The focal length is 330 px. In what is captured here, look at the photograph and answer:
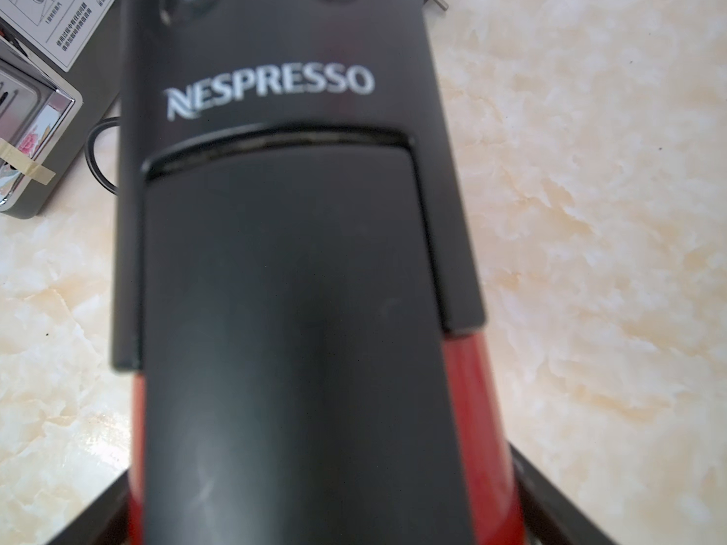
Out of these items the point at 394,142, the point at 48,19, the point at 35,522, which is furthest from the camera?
the point at 35,522

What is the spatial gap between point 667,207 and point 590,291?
8.4 cm

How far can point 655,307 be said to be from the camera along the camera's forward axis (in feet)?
0.838

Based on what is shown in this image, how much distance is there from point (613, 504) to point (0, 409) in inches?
17.71

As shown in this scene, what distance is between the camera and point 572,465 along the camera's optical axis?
0.237 metres

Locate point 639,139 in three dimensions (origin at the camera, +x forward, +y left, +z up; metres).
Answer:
(0.276, -0.210, 0.096)

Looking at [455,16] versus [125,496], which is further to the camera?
[455,16]

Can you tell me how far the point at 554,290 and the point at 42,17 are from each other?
0.398 m

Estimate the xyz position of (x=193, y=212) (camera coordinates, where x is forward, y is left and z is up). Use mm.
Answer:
(58, 32, 10)

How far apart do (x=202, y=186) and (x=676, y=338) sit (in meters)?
0.316

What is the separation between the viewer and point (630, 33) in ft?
0.959

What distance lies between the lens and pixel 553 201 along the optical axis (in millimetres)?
267

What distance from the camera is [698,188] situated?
0.270m

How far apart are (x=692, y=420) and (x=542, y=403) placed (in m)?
0.093

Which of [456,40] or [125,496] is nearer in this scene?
[125,496]

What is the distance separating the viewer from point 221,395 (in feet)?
0.177

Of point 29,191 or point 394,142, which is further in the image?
point 29,191

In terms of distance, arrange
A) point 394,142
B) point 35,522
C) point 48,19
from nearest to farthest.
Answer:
point 394,142 → point 48,19 → point 35,522

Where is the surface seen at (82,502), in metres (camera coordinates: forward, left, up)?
(0.224, 0.209, -0.159)

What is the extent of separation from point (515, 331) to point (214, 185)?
24.1 centimetres

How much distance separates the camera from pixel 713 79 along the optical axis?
286mm

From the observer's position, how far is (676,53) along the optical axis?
0.290 metres

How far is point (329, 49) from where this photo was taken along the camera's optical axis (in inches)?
2.57
